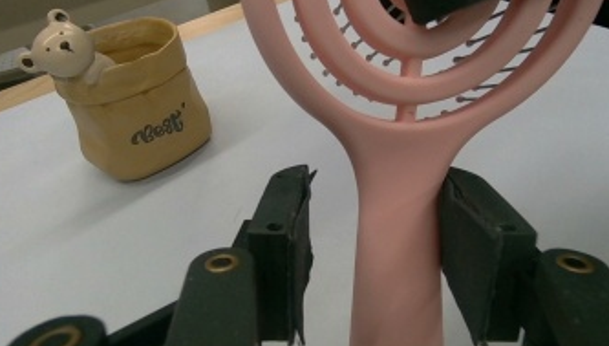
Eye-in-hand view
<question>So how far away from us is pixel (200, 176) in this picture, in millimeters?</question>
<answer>approximately 268 mm</answer>
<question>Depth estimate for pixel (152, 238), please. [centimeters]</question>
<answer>approximately 23 cm</answer>
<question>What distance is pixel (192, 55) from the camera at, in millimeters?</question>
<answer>approximately 400 mm</answer>
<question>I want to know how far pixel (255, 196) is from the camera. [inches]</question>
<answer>approximately 10 in</answer>
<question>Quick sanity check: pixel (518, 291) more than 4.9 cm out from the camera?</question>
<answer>yes</answer>
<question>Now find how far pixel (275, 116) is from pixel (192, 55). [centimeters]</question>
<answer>approximately 15 cm</answer>
